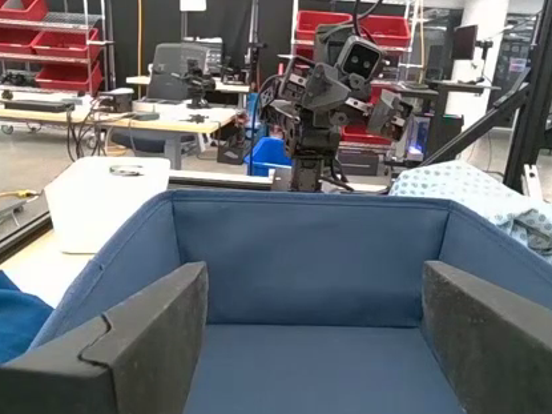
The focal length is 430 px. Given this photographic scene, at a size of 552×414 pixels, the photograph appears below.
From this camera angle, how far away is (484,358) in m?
0.079

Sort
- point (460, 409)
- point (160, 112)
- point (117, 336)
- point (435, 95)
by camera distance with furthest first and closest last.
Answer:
point (435, 95) → point (160, 112) → point (460, 409) → point (117, 336)

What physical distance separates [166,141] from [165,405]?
7.505ft

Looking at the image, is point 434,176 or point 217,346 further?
point 434,176

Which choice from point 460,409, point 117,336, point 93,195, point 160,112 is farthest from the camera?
point 160,112

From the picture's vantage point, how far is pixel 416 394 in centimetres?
34.3

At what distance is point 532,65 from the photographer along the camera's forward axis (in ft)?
2.282

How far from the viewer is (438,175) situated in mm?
688

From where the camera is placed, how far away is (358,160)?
3.977 metres

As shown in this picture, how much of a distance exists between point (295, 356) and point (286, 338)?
0.024m

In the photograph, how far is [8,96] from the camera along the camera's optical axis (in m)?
2.291

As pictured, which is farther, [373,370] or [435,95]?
[435,95]

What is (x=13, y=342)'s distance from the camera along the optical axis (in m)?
0.299

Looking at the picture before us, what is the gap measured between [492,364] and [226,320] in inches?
13.80

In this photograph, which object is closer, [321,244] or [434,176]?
[321,244]

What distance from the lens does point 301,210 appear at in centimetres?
38.7

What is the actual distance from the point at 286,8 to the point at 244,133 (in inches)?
81.78

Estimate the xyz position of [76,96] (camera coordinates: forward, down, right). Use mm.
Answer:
(2321, -596, -1076)

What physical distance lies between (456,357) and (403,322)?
353 millimetres

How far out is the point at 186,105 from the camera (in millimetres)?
2458

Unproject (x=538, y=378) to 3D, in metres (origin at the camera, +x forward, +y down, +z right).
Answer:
(0.065, 0.026, 0.040)

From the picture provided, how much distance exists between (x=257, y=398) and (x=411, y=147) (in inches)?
163.34

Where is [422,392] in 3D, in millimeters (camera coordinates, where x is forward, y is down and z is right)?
(345, 150, 118)
